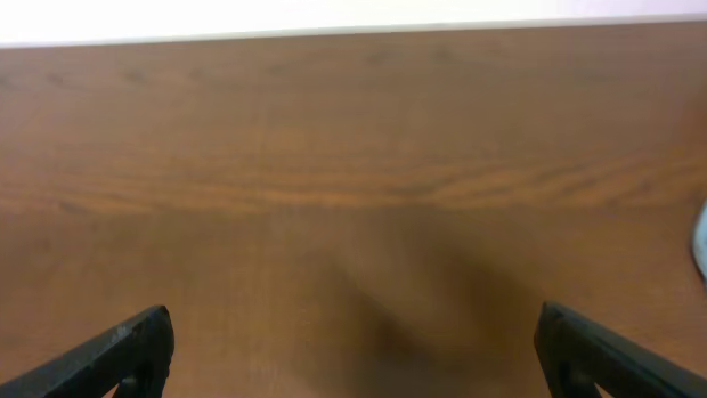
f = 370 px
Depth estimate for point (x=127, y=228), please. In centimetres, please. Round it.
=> Estimated at 31 centimetres.
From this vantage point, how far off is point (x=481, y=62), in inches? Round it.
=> Roughly 18 inches.
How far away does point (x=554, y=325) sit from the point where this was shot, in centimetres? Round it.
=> Roughly 9 centimetres.
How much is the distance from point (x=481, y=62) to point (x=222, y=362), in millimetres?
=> I get 440 millimetres.
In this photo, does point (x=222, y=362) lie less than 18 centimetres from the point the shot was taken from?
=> No.
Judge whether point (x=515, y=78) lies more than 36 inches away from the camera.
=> No.
